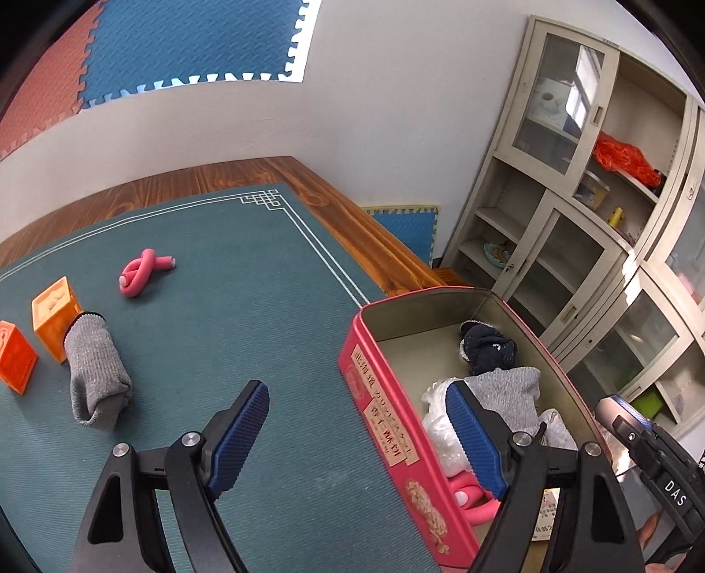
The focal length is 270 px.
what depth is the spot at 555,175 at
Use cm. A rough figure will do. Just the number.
83
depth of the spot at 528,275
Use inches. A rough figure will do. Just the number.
54
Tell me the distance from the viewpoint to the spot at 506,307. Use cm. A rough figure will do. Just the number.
26
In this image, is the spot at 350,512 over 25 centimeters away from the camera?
No.
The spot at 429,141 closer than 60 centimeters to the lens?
No.
